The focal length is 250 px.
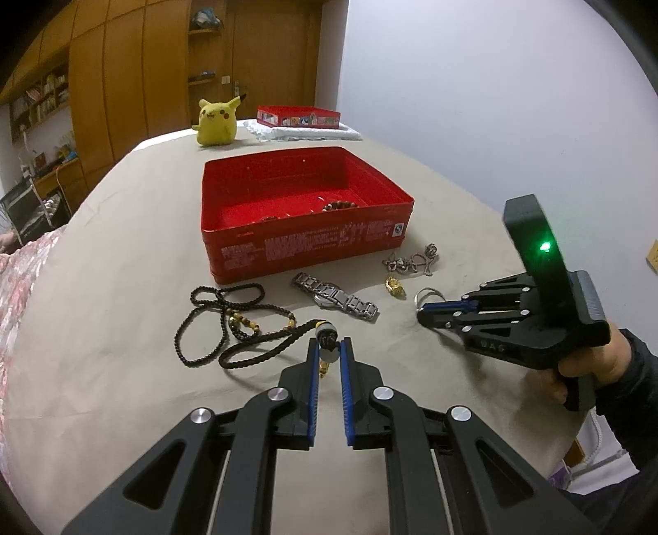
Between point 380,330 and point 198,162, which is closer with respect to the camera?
point 380,330

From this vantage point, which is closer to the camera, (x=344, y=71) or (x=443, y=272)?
(x=443, y=272)

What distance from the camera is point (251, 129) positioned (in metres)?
0.77

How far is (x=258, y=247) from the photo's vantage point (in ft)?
0.79

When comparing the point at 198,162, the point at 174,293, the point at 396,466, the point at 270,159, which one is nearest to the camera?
the point at 396,466

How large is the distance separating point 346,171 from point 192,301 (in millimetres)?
346

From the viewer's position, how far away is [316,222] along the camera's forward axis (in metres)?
0.25

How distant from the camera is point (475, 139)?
3.064ft

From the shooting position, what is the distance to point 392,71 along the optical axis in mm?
1201

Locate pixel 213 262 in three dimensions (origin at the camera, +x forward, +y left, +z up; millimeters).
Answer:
(235, 117, 18)

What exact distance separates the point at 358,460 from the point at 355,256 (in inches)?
8.82

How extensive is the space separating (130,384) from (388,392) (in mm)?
218

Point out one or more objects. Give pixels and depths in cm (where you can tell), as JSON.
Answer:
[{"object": "beige table", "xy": [103, 255]}, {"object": "red tin", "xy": [304, 243], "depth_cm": 26.1}, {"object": "small box", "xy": [298, 117], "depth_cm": 70.0}, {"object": "black bead necklace", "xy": [222, 325]}, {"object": "yellow plush", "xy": [216, 121], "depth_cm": 56.6}]

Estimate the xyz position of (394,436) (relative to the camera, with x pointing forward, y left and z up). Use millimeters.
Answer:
(57, -17, -42)

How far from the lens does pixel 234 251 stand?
0.23 meters

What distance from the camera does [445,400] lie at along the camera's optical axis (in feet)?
0.59

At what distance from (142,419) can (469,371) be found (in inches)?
11.41

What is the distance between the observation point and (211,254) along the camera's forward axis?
0.744ft
